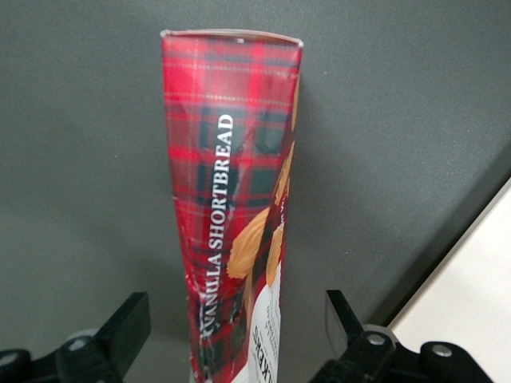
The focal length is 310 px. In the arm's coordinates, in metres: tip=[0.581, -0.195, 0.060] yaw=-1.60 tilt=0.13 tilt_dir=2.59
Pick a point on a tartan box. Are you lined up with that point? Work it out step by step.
Tartan box: pixel (231, 200)
Spot straight below the gripper: (234, 294)
Error right in the picture ~ 0.008 m
Error up in the picture ~ 0.068 m
Picture right, in the arm's axes = (cos(yaw), sin(yaw)) = (cos(-1.60), sin(-1.60)) = (-0.029, -1.000)
Picture up, in the arm's axes = (-sin(yaw), cos(yaw)) = (1.000, -0.029)
Move = error right * picture right + error up * picture up = 0.008 * (-0.029, -1.000) + 0.068 * (1.000, -0.029) = (0.068, -0.010) m
Target = tip + move = (0.581, -0.195) + (0.068, -0.010) = (0.649, -0.205) m
Distance to move = sqrt(0.068**2 + (-0.010)**2) = 0.069 m
Lined up (within 0.02 m)? 0.069 >= 0.02, so no
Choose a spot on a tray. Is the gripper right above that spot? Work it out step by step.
Tray: pixel (470, 299)
Spot straight below the gripper: (234, 294)
Error right in the picture ~ 0.157 m
Error up in the picture ~ -0.034 m
Picture right, in the arm's axes = (cos(yaw), sin(yaw)) = (cos(-1.60), sin(-1.60)) = (-0.029, -1.000)
Picture up, in the arm's axes = (-sin(yaw), cos(yaw)) = (1.000, -0.029)
Move = error right * picture right + error up * picture up = 0.157 * (-0.029, -1.000) + (-0.034) * (1.000, -0.029) = (-0.039, -0.156) m
Target = tip + move = (0.581, -0.195) + (-0.039, -0.156) = (0.542, -0.351) m
Distance to move = sqrt((-0.039)**2 + (-0.156)**2) = 0.161 m
Lined up (within 0.02 m)? 0.161 >= 0.02, so no
